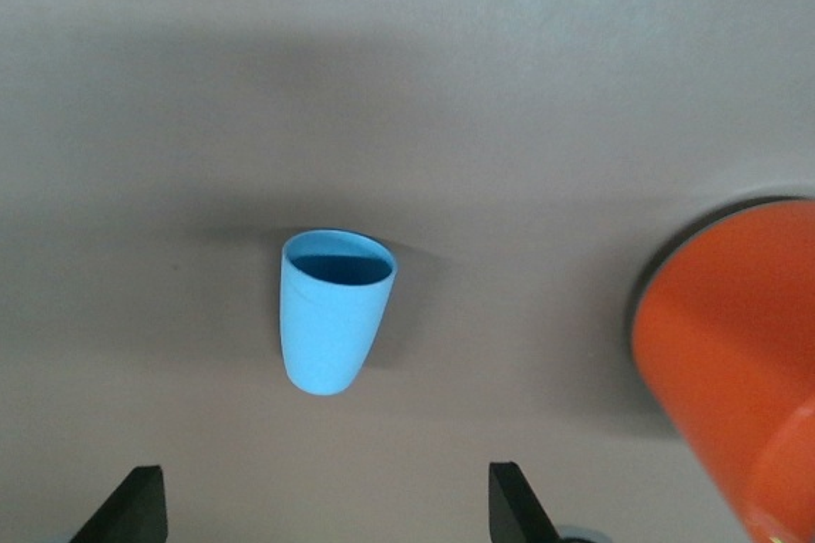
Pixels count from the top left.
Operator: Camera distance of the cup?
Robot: 361 millimetres.
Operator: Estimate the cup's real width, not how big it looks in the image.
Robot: 72 millimetres.
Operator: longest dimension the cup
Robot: 120 millimetres.
